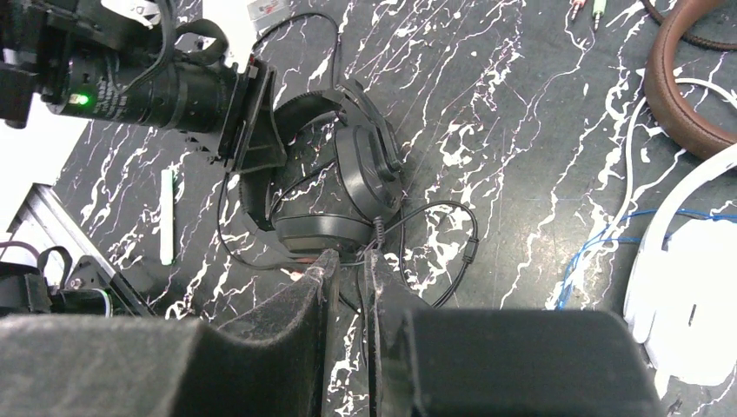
Input: A person facing toward the camera: which side of the black headphones at (302,234) is the padded headband at (694,134) on for them, right or left?
Output: left
Input: Sweeping across the picture rightward, which of the black headphones at (302,234) or the padded headband at (694,134) gets touched first?
Output: the black headphones
